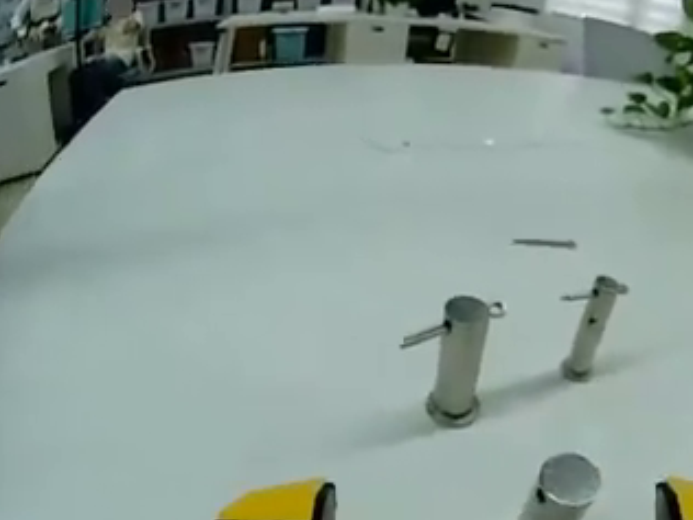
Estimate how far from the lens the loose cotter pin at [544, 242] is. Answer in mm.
Along the camera's viewing axis, the loose cotter pin at [544, 242] is 350 mm out.

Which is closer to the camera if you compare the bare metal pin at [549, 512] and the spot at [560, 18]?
Of the bare metal pin at [549, 512] and the spot at [560, 18], the camera is closer to the bare metal pin at [549, 512].

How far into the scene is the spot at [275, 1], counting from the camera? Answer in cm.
In this image, the depth of the spot at [275, 1] is roughly 449.3 cm.

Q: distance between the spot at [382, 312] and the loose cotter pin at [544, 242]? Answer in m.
As the crow flies, the spot at [382, 312] to the loose cotter pin at [544, 242] is 0.158 m.

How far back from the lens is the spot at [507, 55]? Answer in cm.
The camera is separated from the spot at [507, 55] by 292.6 cm.

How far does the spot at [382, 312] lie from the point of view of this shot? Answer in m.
Looking through the camera, the spot at [382, 312] is about 0.288 m away.

